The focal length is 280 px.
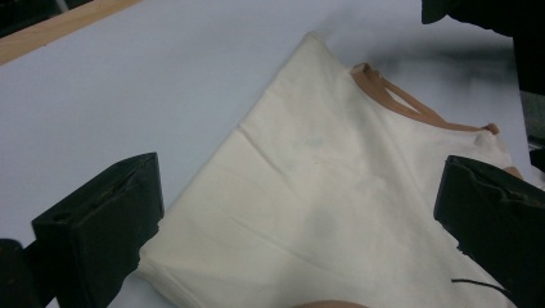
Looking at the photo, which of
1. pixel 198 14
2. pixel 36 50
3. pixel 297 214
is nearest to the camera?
pixel 297 214

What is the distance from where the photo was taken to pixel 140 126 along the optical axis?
0.789ft

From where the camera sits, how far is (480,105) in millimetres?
291

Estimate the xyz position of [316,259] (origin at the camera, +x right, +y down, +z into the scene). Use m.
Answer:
(0.028, 0.067, 0.175)

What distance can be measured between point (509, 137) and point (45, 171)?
0.399 metres

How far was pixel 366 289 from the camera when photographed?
167 millimetres

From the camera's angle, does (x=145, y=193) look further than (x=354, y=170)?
No

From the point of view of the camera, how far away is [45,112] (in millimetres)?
246

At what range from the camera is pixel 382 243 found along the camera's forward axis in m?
0.186

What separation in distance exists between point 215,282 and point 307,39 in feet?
0.997

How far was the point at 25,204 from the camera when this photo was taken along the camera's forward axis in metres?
0.189

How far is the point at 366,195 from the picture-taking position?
208mm

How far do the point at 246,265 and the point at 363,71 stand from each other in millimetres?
233

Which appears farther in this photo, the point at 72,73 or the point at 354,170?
the point at 72,73

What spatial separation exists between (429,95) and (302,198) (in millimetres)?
196

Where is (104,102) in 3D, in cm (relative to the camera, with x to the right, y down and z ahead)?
(-15.6, -4.9, 25.8)

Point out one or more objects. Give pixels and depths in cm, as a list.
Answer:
- cloth (334,193): 20.8 cm

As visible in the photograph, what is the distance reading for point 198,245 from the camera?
6.97 inches
